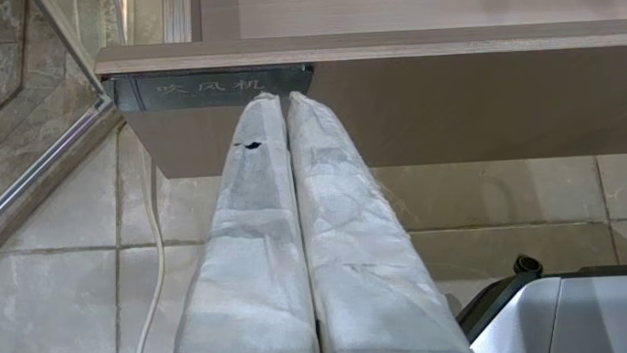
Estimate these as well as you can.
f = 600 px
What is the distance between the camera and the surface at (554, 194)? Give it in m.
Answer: 0.73 m
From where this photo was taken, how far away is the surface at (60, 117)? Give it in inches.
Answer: 25 in
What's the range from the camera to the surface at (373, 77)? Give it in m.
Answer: 0.27 m
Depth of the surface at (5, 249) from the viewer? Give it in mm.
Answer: 611 mm
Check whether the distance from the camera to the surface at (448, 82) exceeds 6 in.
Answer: Yes
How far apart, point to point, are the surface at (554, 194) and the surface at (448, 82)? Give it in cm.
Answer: 49 cm
